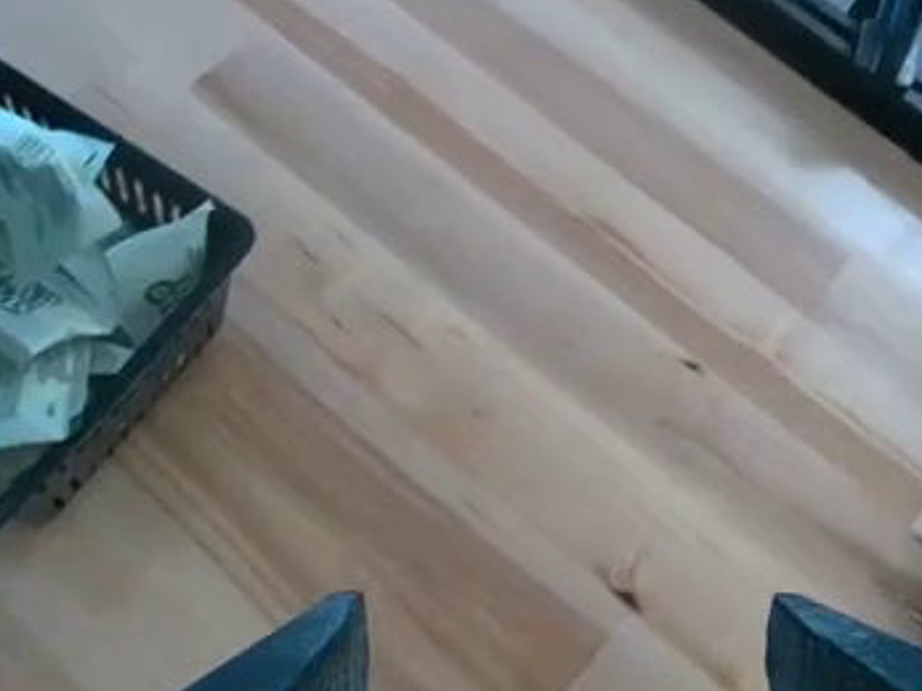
Prompt: Distance, please: fingertips to the pale sachet at x=155, y=261.
1) 33 cm 2) 6 cm 3) 18 cm 4) 10 cm
Response: 3

